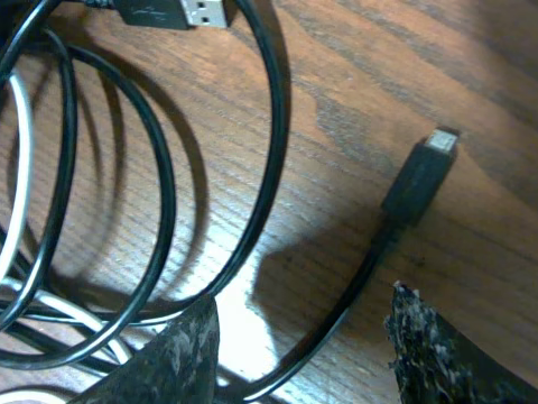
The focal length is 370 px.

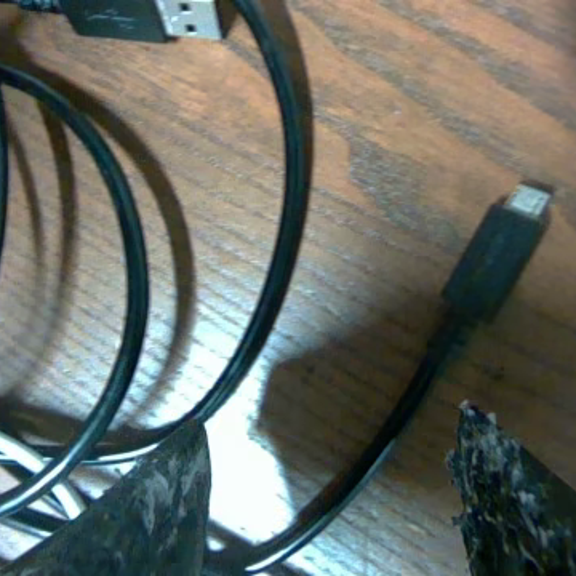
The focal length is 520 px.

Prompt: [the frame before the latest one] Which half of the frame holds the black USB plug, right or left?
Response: Right

